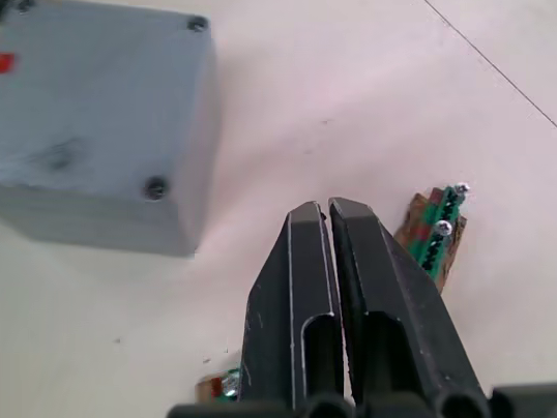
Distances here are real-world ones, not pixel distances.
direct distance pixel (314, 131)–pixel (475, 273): 0.09 m
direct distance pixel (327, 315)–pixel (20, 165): 0.10 m
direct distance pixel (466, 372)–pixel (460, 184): 0.13 m
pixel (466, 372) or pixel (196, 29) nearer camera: Pixel (466, 372)
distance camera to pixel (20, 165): 0.12 m
